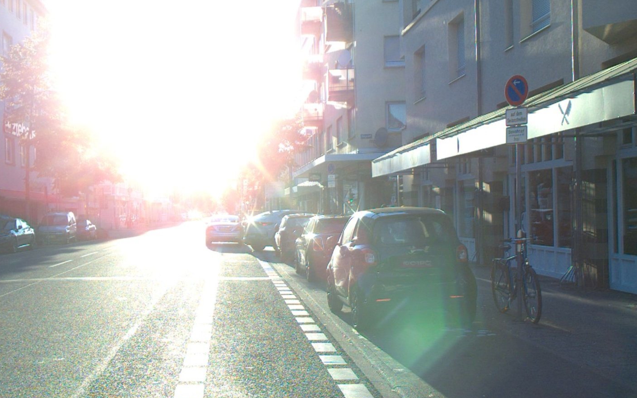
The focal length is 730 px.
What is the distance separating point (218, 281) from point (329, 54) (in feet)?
101

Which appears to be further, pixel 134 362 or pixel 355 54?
pixel 355 54

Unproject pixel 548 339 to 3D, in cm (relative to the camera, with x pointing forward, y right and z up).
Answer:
(861, 271, -157)

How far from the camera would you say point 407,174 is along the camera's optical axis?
82.9ft

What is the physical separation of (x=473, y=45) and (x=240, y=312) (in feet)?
35.5

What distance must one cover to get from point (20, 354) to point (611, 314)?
7.86 metres

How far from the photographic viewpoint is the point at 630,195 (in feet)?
43.0

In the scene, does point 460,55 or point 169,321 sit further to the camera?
point 460,55

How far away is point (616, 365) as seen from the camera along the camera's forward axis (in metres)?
7.22

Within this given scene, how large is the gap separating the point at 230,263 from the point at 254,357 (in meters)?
14.5

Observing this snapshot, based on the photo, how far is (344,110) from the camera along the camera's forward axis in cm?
3987

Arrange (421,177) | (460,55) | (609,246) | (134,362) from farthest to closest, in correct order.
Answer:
(421,177), (460,55), (609,246), (134,362)

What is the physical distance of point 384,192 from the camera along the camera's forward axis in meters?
40.4

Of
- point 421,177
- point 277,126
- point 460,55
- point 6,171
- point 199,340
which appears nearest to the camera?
point 199,340

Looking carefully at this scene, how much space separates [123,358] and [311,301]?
18.0 feet

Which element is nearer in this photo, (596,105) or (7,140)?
(596,105)

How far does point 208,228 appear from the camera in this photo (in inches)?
1339

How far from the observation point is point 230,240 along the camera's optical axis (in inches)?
1348

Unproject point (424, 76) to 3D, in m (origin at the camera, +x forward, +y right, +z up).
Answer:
(24.90, 3.58, 3.99)

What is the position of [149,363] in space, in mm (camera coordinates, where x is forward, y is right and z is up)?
(7532, -1759, -1632)

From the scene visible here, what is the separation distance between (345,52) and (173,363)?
3008 cm

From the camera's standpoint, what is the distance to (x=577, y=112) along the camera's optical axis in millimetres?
10728

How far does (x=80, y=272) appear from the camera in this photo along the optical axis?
18.5 m
